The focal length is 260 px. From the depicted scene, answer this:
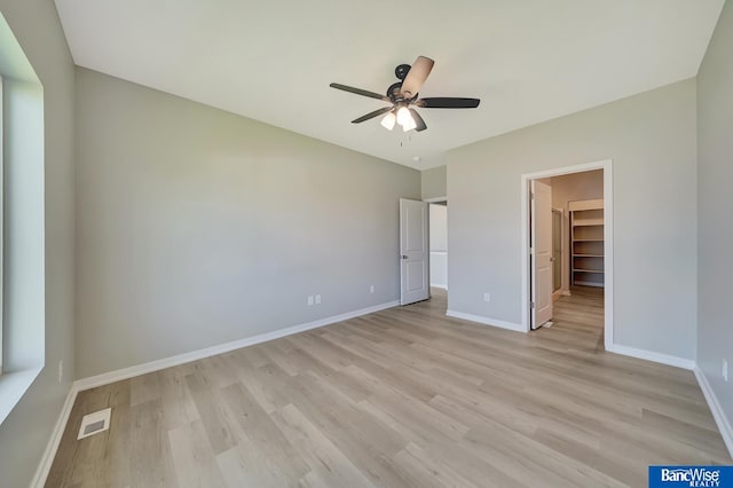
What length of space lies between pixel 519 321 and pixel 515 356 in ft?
2.96

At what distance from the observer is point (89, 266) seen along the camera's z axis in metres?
2.23

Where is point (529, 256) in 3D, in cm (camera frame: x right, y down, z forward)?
(214, 16, 344)

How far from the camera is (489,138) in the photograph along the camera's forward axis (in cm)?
371

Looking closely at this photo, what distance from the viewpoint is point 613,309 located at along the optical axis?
2.79 meters

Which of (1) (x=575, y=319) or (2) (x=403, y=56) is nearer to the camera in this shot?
(2) (x=403, y=56)

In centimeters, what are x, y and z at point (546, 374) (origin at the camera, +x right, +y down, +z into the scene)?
(163, 117, 237)

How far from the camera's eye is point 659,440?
1.57 m

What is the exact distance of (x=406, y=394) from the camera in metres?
2.09

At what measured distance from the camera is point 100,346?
2273 mm

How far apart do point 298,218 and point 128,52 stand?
2114 millimetres

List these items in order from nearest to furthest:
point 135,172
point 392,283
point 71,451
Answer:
1. point 71,451
2. point 135,172
3. point 392,283

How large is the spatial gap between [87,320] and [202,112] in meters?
2.21

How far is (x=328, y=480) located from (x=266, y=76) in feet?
9.74

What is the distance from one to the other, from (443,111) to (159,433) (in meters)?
3.67

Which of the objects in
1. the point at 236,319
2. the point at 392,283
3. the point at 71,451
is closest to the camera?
the point at 71,451

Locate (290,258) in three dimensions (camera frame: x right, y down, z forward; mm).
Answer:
(-1011, 190, 3486)

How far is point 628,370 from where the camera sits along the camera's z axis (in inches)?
94.7

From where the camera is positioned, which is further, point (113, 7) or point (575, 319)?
point (575, 319)

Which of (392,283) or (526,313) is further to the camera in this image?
(392,283)

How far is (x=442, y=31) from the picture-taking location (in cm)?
181

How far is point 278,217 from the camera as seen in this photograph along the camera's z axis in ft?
11.1

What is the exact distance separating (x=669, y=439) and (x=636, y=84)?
2885mm
